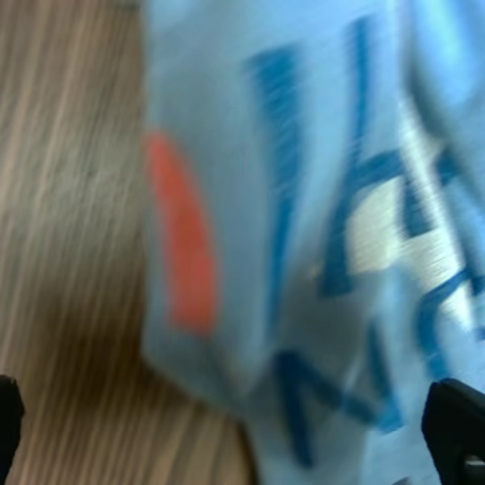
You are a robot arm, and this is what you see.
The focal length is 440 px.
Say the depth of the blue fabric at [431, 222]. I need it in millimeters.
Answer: Maybe 106 mm.
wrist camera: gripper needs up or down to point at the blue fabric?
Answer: Up, in the image.
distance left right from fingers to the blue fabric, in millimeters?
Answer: 51 mm right or so.
